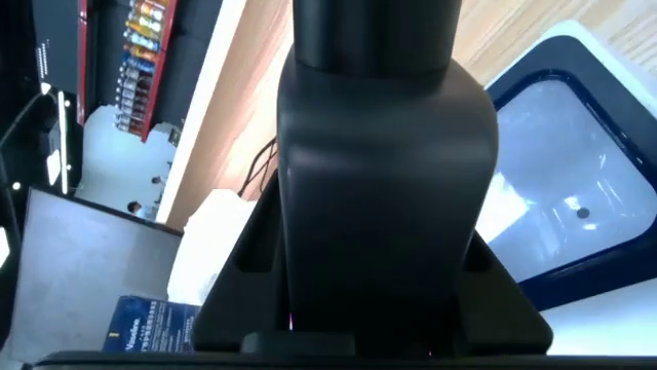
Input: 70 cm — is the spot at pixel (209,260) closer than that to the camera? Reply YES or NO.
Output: YES.
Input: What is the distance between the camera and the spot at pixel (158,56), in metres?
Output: The range from the camera to the spot at pixel (158,56) is 1.88 m.
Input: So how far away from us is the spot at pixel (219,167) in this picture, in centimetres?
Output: The depth of the spot at pixel (219,167) is 66 cm.
